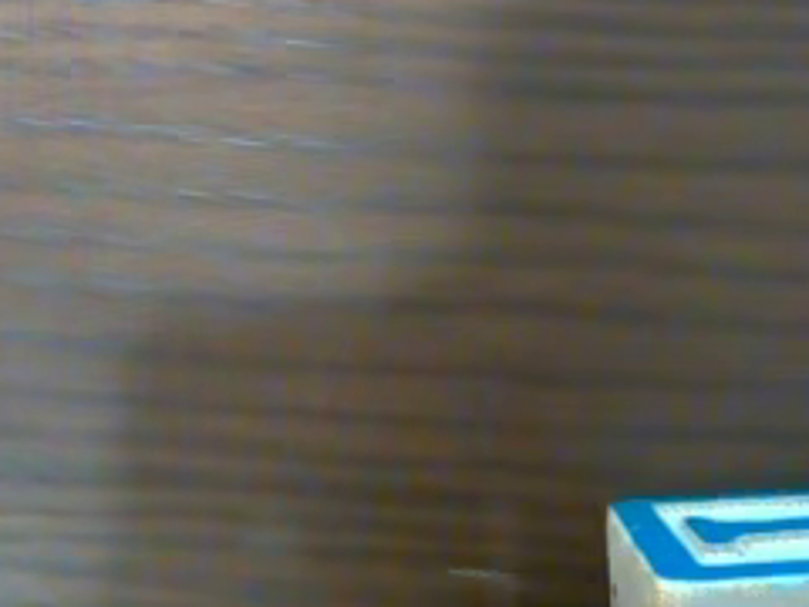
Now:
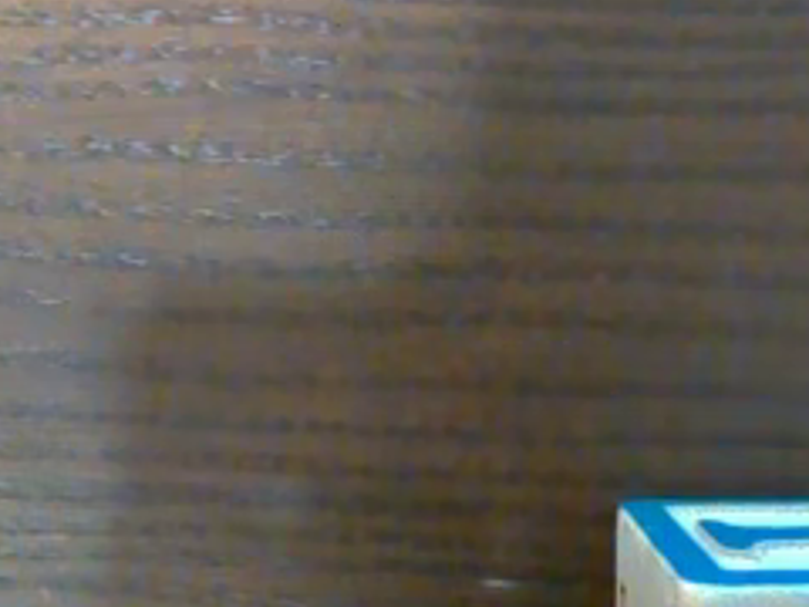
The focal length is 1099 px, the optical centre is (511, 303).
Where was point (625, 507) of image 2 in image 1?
[613, 508]
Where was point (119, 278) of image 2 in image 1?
[103, 258]
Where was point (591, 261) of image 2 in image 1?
[581, 250]
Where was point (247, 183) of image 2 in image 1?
[234, 165]
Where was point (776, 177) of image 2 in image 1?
[769, 169]
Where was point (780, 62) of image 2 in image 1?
[775, 53]
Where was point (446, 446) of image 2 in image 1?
[431, 435]
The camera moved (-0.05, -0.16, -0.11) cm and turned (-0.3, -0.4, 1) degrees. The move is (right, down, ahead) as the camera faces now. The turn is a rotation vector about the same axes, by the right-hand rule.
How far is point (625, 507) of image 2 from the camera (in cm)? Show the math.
Match in image 1: (613, 508)
Lens distortion: small
Without the rotation = (613, 508) rotated by (0.3, 0.4, -1) degrees = (624, 500)
Parallax in y = 500 - 507 = -7 px, too small to triangulate
Estimated depth ~ 9.7 cm
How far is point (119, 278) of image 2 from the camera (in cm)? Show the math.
Match in image 1: (103, 258)
Lens distortion: small
Without the rotation = (103, 258) rotated by (0.3, 0.4, -1) degrees = (111, 259)
Parallax in y = 259 - 278 = -19 px
Pixels from centre = 259 - 303 = -44 px
Depth = (focal length * move down - pixels from centre * move ahead) / parallax = (1099 * (-0.16) - (-44) * (-0.11)) / (-19) = (-175.84 - 4.84) / (-19) = -180.68 / (-19) = 9.5 cm
